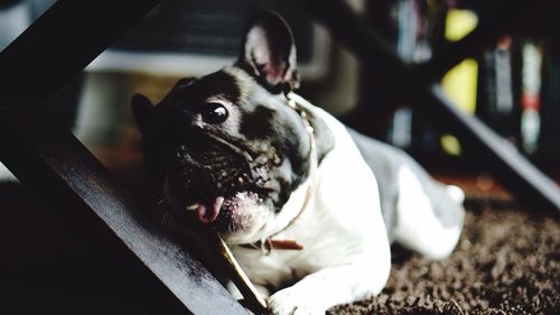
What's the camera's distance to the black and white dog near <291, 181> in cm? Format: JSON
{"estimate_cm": 101.9}
